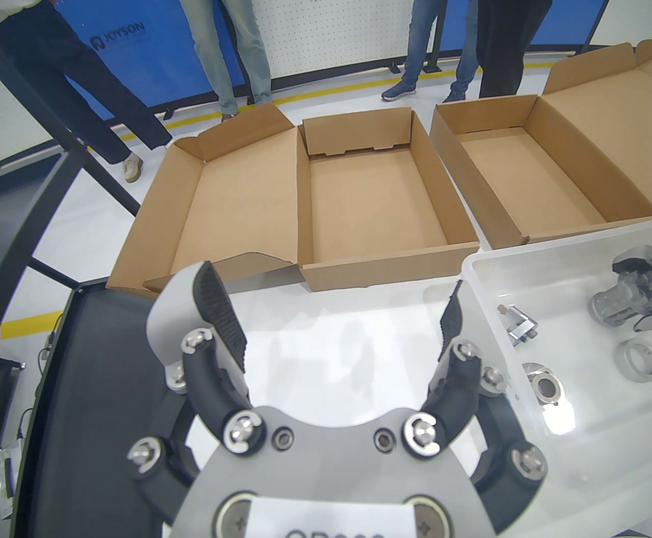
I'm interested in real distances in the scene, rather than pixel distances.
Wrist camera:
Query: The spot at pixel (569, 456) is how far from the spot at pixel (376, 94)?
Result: 196.8 centimeters
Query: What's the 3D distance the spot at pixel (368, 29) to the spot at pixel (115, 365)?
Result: 217.4 centimeters
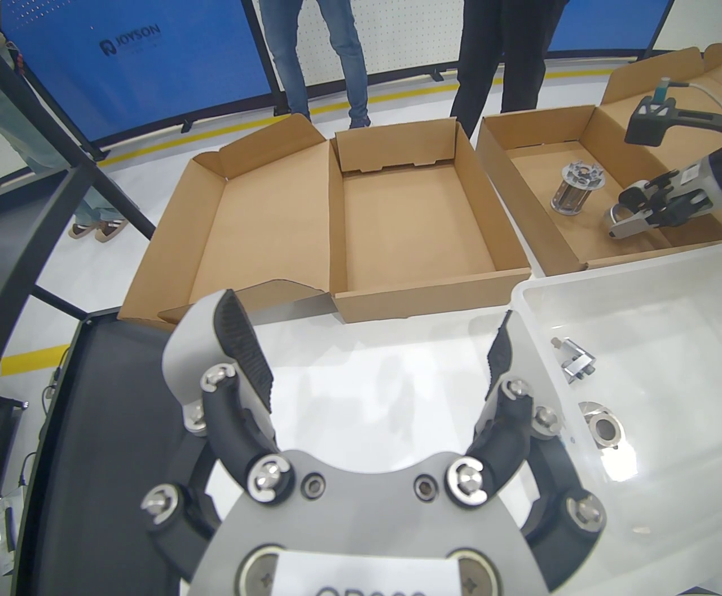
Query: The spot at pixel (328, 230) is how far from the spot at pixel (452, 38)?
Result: 199.8 centimeters
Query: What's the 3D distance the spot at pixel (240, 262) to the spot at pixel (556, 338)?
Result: 40.4 centimeters
